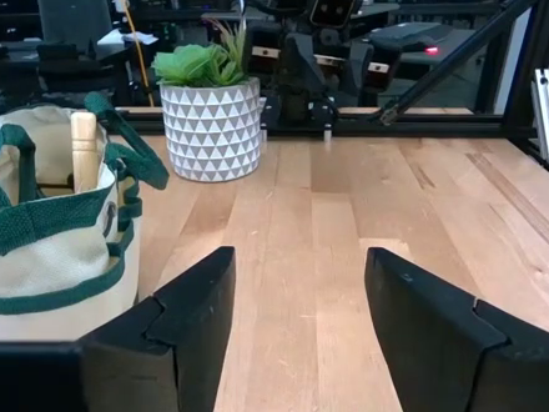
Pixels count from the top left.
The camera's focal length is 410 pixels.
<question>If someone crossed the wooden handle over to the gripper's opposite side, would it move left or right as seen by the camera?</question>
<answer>right</answer>
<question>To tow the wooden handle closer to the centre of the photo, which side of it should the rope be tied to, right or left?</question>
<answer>right</answer>
